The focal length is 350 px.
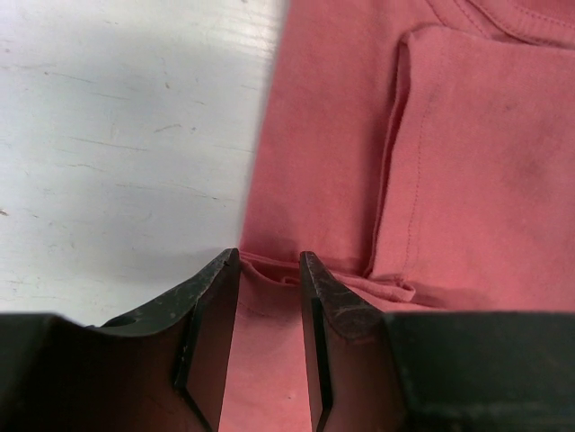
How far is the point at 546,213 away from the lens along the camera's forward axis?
16.4 cm

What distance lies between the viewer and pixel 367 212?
0.517ft

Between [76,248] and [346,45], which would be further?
[76,248]

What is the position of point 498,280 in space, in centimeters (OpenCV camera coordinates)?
(11.0, 3.1, 17.7)

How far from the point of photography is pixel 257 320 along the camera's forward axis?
0.171m

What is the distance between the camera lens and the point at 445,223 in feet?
0.520

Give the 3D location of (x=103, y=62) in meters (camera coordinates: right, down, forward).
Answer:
(-0.067, -0.059, 0.132)

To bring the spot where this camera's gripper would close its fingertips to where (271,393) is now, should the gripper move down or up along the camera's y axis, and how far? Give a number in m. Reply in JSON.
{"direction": "down", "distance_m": 0.075}

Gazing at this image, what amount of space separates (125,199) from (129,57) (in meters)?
0.057

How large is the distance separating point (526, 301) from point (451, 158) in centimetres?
9.7

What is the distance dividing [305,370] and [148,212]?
10.4 centimetres

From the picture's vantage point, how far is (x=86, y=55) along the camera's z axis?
130 millimetres

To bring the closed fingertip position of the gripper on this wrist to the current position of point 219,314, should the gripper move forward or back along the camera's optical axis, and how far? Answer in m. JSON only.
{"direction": "back", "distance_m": 0.053}

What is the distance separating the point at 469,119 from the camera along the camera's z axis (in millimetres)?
144

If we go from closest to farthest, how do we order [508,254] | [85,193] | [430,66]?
1. [430,66]
2. [85,193]
3. [508,254]

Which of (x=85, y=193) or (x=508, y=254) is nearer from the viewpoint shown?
(x=85, y=193)

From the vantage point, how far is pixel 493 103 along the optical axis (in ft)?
0.471

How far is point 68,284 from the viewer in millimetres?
162

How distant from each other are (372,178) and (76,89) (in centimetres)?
12.4

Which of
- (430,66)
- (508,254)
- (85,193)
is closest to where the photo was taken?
(430,66)

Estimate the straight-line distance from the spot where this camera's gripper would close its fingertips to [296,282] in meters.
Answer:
0.022

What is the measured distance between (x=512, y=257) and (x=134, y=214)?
182 mm

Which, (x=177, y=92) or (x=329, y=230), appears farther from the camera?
(x=329, y=230)

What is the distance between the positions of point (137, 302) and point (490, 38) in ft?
0.624

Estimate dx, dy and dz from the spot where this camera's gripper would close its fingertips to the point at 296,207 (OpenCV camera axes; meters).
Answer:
(0.012, -0.022, 0.007)

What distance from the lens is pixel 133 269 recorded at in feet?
0.533

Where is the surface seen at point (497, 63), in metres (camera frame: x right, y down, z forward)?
(0.086, -0.062, 0.138)
